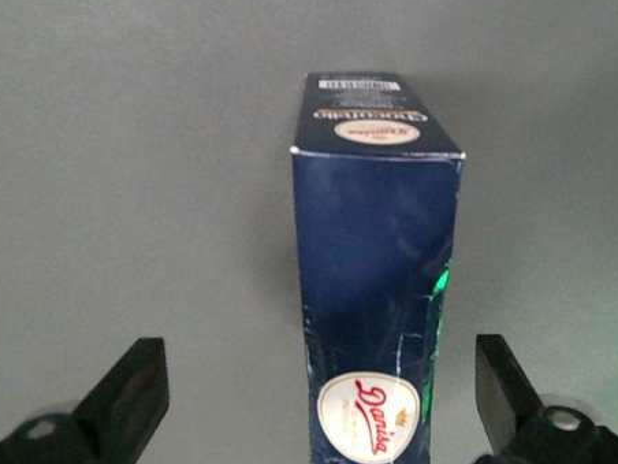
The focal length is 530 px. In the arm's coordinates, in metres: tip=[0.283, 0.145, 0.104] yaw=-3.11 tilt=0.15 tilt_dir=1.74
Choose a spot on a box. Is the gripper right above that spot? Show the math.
Box: pixel (378, 296)
Going straight down, the gripper lands at: (315, 336)
Error right in the image ≈ 0.017 m
Error up in the image ≈ 0.033 m
Image right, in the arm's axes = (cos(yaw), sin(yaw)) = (cos(-3.11), sin(-3.11)) = (-1.000, -0.032)
Image up, in the arm's axes = (-sin(yaw), cos(yaw)) = (0.032, -1.000)
Move = error right × image right + error up × image up = 0.017 × (-1.000, -0.032) + 0.033 × (0.032, -1.000) = (-0.016, -0.034) m
Goal = tip + move = (0.283, 0.145) + (-0.016, -0.034) = (0.267, 0.111) m
Length of the move = √((-0.016)² + (-0.034)²) = 0.038 m
Lined up (within 0.02 m)? 0.038 ≥ 0.02, so no
